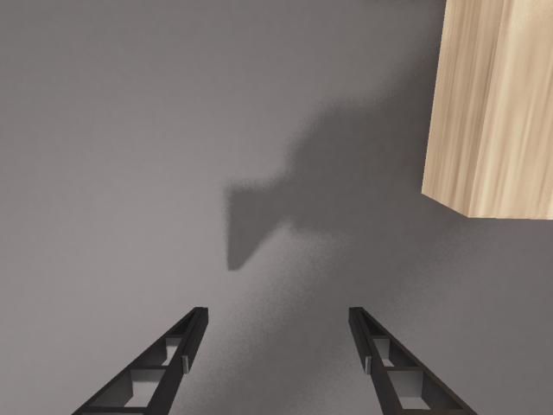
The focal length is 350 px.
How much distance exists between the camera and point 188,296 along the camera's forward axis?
0.609ft

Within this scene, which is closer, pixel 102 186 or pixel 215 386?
pixel 102 186

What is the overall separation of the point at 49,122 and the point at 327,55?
5.15 inches

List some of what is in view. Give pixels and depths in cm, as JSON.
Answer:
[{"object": "block", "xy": [493, 111], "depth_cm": 11.8}]

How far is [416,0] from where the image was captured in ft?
0.495

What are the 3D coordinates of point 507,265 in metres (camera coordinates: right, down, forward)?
(0.119, 0.030, 0.181)

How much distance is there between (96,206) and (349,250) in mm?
128

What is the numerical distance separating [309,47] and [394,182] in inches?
2.91

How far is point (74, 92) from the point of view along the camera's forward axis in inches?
6.30

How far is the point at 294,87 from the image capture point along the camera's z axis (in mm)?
160

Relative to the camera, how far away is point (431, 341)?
0.631ft

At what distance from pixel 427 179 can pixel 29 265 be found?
20.3 cm

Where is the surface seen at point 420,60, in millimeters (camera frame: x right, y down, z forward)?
(64, -66, 157)

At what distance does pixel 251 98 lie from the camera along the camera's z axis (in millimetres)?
161

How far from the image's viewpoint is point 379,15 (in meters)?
0.152

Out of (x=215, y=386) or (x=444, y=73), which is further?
(x=215, y=386)

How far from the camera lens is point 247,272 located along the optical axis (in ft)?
0.598

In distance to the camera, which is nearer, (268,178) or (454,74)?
(454,74)
